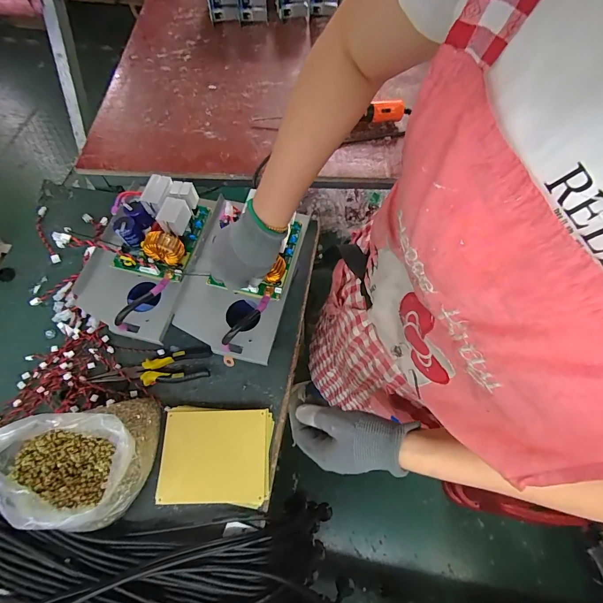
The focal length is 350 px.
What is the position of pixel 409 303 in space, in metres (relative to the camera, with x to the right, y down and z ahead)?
(0.089, 0.002, 0.288)

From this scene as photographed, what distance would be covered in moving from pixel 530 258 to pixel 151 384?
56.7 centimetres

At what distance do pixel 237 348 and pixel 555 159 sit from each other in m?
0.442

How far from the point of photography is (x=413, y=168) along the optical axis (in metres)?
0.226

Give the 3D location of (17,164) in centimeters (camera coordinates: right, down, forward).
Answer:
(-145.2, -69.8, 179.1)

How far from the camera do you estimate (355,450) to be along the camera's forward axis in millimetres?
342

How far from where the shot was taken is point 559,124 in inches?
6.24

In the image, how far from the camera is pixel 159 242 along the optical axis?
0.540 m

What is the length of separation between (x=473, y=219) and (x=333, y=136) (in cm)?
23.7

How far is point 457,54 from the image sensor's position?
0.178m

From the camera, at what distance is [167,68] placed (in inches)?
32.50

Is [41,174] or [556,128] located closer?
[556,128]

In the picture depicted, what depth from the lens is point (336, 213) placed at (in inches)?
43.53

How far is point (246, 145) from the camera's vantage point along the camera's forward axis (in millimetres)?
717

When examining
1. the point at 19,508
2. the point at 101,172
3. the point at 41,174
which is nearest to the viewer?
the point at 19,508

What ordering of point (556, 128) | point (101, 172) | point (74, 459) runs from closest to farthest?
point (556, 128) < point (74, 459) < point (101, 172)

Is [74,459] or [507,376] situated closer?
[507,376]

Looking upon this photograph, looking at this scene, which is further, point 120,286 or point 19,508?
point 120,286

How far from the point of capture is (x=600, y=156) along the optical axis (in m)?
0.153

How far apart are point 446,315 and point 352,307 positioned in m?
0.197

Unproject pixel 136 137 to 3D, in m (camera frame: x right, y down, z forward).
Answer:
(-0.342, -0.340, 0.726)

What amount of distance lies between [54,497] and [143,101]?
0.761 m

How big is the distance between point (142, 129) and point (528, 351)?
812 mm
